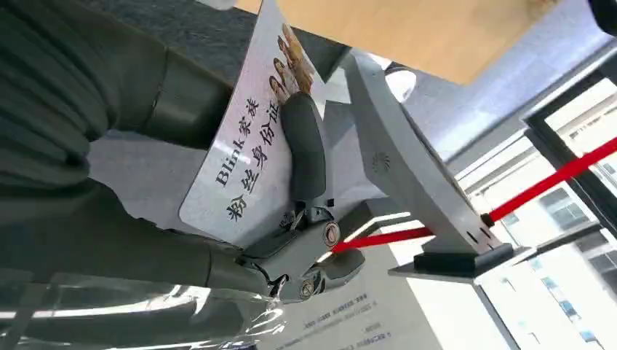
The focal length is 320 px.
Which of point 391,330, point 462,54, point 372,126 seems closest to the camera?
point 462,54

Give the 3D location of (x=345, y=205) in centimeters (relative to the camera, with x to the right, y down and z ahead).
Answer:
(33.5, 26.4, 292.3)

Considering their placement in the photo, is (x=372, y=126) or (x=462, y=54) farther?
(x=372, y=126)

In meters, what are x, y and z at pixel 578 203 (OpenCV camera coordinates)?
(2.267, 0.221, 2.619)

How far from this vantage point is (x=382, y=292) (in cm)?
272.9

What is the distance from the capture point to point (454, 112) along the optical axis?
233.3cm

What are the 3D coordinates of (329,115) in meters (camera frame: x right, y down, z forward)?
(0.113, -0.333, 1.699)

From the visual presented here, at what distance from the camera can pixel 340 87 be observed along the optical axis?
153.2 cm

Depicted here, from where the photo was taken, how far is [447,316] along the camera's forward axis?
257.3 centimetres

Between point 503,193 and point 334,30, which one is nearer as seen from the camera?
point 334,30

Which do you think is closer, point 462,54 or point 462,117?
point 462,54

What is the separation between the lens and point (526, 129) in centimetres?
287.8

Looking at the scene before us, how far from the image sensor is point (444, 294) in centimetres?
271.7

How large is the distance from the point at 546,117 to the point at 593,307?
1608 millimetres

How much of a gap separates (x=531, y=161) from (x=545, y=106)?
1.846 feet

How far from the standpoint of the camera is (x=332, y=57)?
4.415 feet

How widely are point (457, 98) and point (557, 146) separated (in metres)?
1.284

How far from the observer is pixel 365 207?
9.898ft

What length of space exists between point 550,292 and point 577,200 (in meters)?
0.821

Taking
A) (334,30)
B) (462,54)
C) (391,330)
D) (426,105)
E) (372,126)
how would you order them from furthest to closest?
(391,330) → (426,105) → (372,126) → (462,54) → (334,30)

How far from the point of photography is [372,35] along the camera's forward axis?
0.347 meters

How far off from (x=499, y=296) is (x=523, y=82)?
6.358 ft

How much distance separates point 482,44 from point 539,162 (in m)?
3.262
